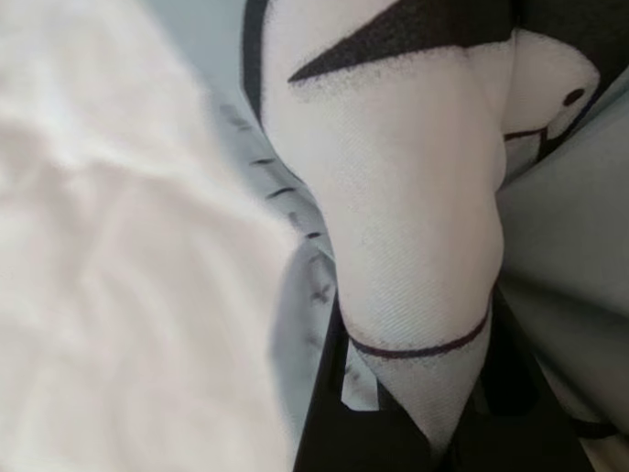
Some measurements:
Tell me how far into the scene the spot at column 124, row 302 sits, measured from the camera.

Its depth is about 32.2 cm.

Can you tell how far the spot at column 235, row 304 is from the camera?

Close to 30.3 cm.

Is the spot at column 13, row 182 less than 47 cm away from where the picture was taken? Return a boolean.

True

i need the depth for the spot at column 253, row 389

29.3 cm, roughly.

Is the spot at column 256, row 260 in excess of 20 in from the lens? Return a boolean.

False

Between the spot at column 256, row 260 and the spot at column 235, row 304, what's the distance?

About 2.5 cm.

